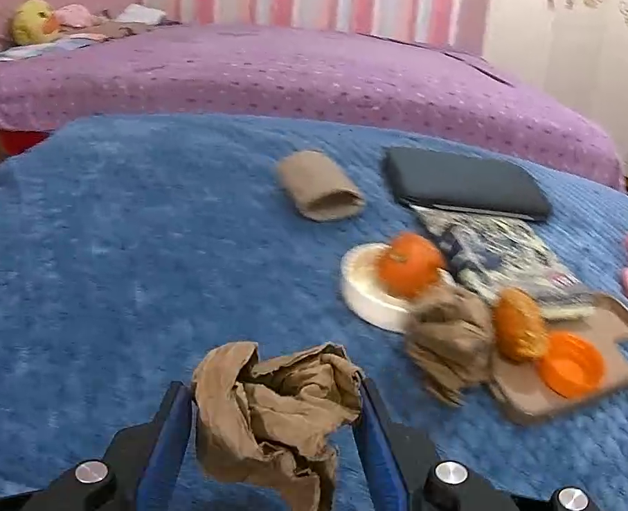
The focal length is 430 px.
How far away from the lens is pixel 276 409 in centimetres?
9.9

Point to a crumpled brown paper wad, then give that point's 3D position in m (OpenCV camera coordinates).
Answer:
(273,425), at (-0.009, 0.039, 0.094)

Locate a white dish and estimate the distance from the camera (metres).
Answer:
(370, 297), 0.213 metres

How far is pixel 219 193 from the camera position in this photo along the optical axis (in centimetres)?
30.9

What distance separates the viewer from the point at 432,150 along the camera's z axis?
0.38 metres

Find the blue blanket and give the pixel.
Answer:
(48, 276)

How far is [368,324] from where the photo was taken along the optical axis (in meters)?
0.22

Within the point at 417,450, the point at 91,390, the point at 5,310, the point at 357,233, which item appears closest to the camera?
the point at 417,450

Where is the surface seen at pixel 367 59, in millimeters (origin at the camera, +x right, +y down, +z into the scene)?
(167, -578, 1173)

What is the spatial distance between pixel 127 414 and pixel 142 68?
1012mm

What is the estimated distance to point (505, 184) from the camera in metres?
0.36

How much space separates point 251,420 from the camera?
0.10m

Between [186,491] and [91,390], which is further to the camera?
[91,390]

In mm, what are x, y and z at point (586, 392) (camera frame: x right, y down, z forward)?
(142, 66, 180)

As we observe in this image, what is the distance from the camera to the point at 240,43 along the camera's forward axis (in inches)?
53.53

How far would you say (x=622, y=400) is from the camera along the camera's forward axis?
0.607ft

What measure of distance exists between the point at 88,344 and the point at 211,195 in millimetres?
156

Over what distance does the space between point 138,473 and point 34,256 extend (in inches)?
8.27

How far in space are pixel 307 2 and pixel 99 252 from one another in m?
2.80

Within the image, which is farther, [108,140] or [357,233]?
[108,140]
